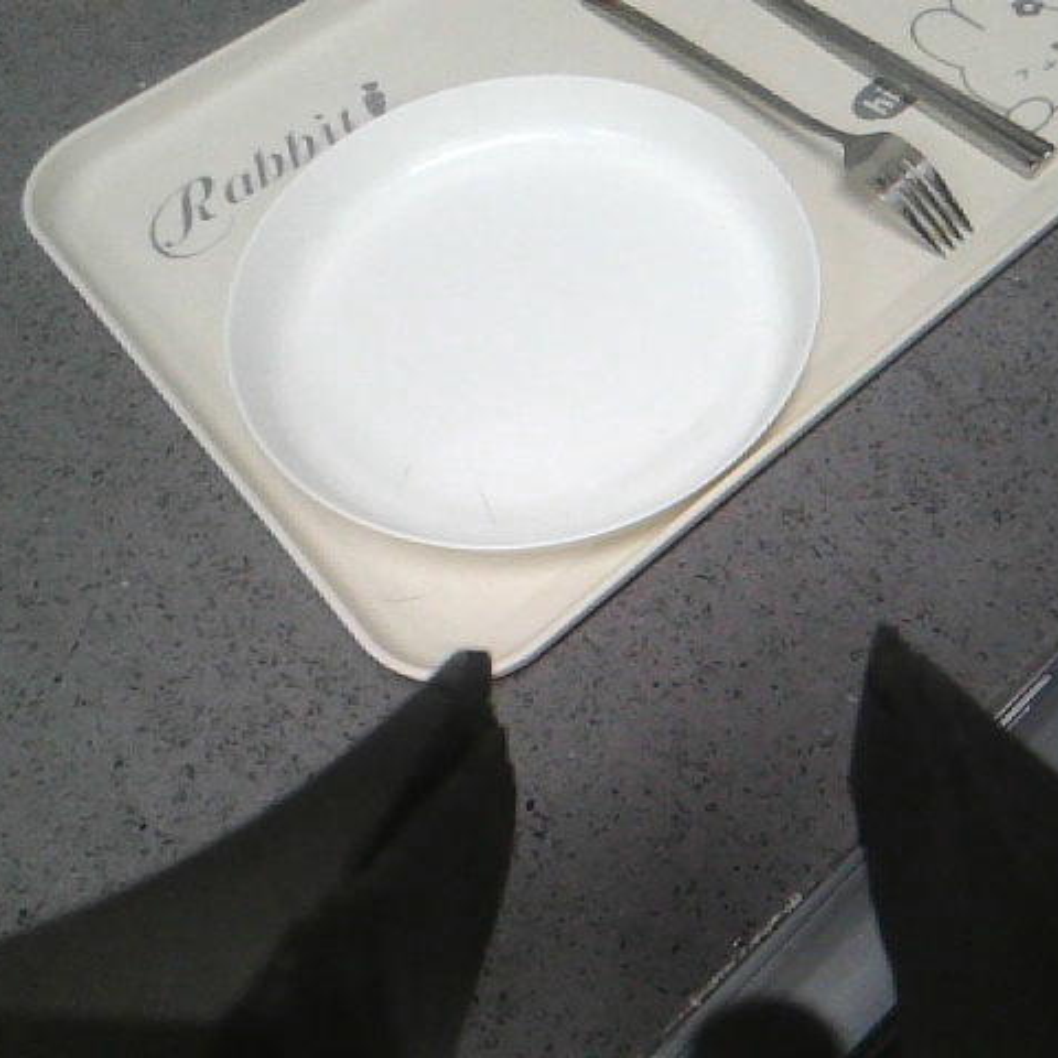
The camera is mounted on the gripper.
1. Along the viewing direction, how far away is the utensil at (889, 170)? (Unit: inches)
14.0 inches.
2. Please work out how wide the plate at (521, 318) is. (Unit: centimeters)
18.3 centimeters.
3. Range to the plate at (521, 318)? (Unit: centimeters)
35.1 centimeters.
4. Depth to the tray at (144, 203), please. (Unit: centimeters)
38.5 centimeters.
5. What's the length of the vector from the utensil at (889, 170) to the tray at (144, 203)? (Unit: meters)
0.260 meters.
